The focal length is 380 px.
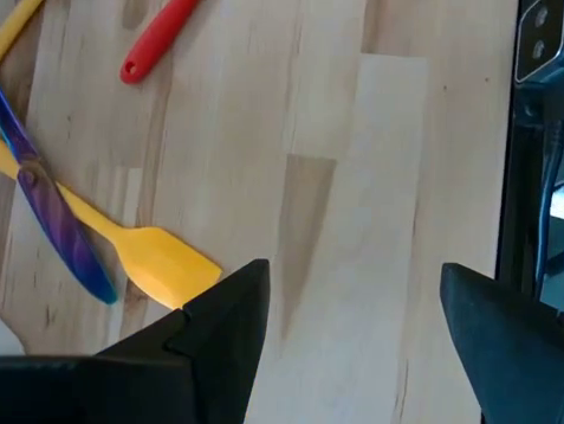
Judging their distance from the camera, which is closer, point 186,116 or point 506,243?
point 506,243

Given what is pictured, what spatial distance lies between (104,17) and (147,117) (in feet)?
0.255

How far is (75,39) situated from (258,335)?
0.267 m

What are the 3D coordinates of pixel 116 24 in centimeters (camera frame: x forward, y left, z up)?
(26.9, 11.1, 12.7)

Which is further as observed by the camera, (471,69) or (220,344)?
(471,69)

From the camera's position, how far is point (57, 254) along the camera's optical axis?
0.263 metres

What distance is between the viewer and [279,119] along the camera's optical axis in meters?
0.246

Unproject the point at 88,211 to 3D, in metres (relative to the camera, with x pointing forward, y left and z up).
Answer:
(0.257, 0.124, 0.000)

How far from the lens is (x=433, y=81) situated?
232mm

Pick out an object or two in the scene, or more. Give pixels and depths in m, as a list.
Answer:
- yellow spatula [149, 256]: 0.245 m
- purple-blue utensil [38, 182]: 0.259 m

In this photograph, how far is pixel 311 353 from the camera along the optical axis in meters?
0.233

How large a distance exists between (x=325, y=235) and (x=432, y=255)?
6.6cm

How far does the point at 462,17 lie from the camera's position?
0.232m

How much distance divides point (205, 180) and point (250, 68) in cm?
7.9

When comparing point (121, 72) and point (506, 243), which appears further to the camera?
point (121, 72)

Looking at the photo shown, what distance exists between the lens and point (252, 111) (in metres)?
0.250

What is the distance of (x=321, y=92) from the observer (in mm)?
243

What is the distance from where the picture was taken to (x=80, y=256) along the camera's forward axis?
0.251 m
